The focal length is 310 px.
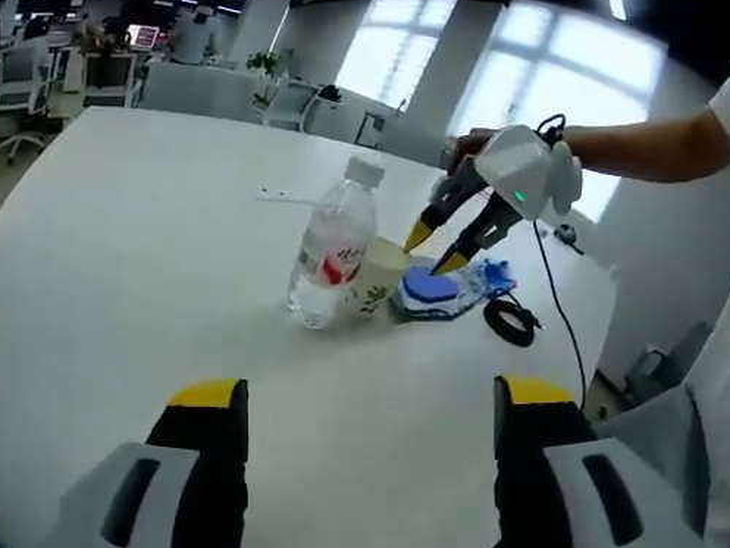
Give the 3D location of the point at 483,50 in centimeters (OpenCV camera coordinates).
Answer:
(119.3, -220.1, 232.4)

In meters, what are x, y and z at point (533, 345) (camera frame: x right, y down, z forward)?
(0.280, 0.126, 0.453)

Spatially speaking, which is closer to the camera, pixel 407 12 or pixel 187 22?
pixel 187 22

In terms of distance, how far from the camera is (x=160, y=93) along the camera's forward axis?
0.766m

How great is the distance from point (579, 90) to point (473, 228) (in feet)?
8.750

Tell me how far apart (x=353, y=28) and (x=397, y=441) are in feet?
17.096

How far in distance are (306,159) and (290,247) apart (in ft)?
1.549

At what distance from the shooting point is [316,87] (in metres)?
2.285

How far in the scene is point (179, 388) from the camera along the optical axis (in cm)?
20.0

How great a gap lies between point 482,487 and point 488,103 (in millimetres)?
3067

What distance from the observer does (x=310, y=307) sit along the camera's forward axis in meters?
0.305

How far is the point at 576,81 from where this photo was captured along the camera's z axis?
5.835ft

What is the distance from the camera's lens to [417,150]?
3.052 meters

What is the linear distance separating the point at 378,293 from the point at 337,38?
207.15 inches

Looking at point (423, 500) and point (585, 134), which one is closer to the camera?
point (423, 500)

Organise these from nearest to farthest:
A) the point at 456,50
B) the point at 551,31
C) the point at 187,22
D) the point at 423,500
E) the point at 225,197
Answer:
the point at 423,500
the point at 225,197
the point at 187,22
the point at 551,31
the point at 456,50

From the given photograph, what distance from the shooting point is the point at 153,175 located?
16.69 inches

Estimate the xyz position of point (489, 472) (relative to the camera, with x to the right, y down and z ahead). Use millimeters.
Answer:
(116, 193, 234)

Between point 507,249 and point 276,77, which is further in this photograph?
point 276,77

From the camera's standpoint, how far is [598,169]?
273 mm

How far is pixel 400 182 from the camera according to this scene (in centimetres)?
98.0

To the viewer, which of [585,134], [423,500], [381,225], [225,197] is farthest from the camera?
[381,225]

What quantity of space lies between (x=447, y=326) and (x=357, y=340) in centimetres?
14.7
